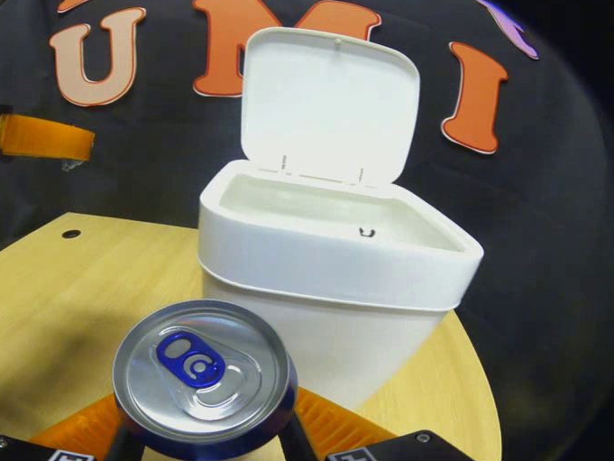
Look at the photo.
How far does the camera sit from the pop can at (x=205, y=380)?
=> approximately 8.3 cm
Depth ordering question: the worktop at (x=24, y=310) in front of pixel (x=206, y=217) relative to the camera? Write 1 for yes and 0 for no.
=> 0
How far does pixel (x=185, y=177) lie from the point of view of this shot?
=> approximately 61.9 cm
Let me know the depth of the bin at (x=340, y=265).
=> approximately 16.0 cm
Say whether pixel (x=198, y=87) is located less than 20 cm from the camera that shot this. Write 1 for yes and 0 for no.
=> 0
